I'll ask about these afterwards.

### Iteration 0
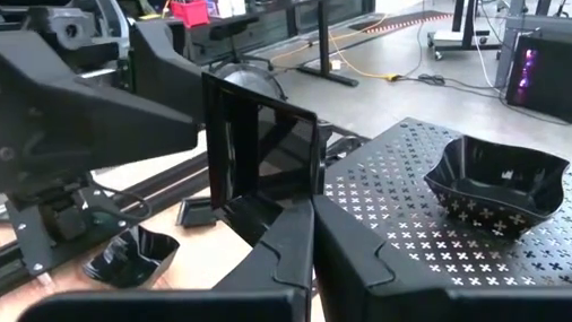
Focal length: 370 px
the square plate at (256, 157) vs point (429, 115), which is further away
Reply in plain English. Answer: That's point (429, 115).

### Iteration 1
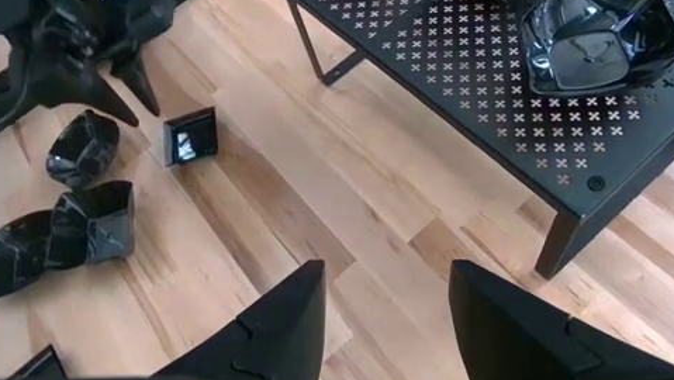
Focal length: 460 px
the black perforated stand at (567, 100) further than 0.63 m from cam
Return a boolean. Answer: false
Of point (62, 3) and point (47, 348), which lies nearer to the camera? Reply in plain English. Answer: Point (62, 3) is nearer the lens.

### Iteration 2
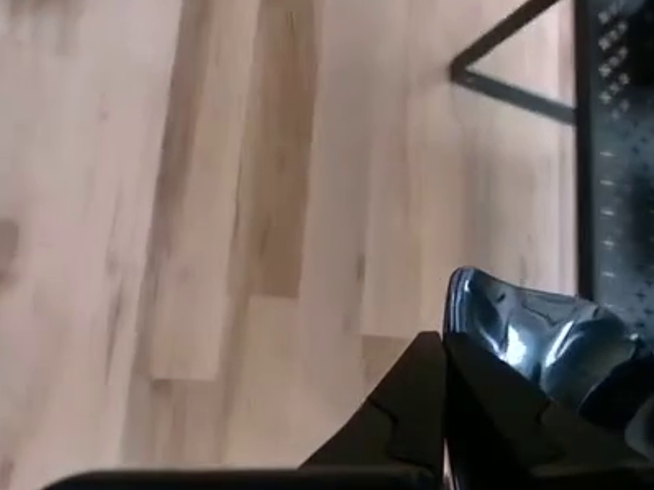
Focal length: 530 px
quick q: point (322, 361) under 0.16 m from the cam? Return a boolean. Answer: false
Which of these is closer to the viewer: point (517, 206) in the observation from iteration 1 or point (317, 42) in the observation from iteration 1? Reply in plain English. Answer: It's point (517, 206) in the observation from iteration 1.
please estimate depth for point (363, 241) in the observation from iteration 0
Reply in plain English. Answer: Estimated at 0.07 m.
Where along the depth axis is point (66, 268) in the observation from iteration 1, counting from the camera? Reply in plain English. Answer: It's 0.46 m away.
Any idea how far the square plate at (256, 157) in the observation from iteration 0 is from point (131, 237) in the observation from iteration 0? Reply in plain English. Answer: My estimate is 0.39 m.
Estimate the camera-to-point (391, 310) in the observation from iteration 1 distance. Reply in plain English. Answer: Roughly 0.39 m.
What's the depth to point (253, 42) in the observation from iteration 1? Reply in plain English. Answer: Maybe 0.57 m.
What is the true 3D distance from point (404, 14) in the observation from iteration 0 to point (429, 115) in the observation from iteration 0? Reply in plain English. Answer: About 2.85 m.
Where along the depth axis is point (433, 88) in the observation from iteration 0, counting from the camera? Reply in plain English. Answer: About 2.86 m.
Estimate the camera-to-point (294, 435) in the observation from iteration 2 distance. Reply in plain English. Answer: Approximately 0.32 m.
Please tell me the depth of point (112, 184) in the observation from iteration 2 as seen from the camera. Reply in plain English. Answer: Around 0.30 m.
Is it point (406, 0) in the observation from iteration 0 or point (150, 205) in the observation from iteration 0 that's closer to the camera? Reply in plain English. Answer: Pretty sure it's point (150, 205) in the observation from iteration 0.
